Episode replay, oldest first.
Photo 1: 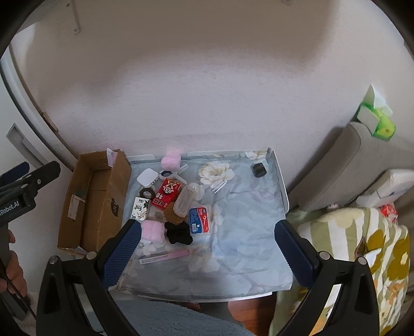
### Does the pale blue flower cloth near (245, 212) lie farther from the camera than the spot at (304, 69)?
Yes

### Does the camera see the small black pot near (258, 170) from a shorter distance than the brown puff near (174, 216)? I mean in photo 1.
No

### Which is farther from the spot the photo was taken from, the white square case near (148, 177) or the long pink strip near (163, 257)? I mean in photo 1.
The white square case

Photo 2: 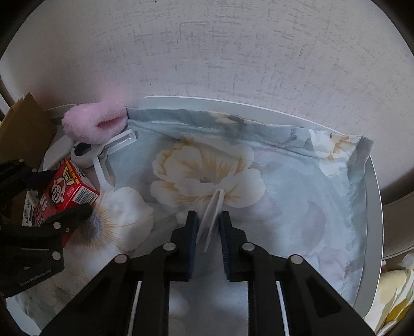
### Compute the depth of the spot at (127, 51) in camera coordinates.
Approx. 9.7 cm

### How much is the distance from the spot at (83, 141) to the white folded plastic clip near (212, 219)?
Approx. 14.5 cm

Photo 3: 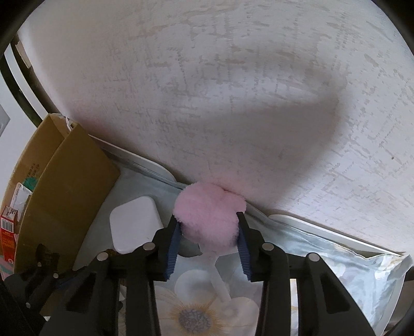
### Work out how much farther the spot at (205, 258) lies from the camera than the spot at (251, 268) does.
Approx. 5.8 cm

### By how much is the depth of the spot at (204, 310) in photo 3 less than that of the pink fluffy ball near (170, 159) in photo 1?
34.3 cm

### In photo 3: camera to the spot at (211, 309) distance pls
Approx. 9.8 cm

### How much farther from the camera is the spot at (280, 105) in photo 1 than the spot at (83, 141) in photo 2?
18.3 cm

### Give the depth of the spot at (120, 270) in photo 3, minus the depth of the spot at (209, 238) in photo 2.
-5.1 cm

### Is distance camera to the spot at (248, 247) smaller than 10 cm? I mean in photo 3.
Yes

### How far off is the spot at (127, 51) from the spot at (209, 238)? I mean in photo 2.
Approx. 17.4 cm

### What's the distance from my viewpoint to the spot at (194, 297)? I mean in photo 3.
Approx. 10.6 cm

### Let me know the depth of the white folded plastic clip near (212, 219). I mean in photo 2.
Approx. 11.5 cm

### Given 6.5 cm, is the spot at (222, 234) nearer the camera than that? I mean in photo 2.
No

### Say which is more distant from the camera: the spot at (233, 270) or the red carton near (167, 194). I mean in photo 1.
The red carton near (167, 194)

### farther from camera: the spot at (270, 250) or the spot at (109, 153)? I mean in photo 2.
The spot at (109, 153)

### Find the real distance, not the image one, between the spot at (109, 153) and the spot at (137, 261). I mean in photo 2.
Approx. 12.3 cm

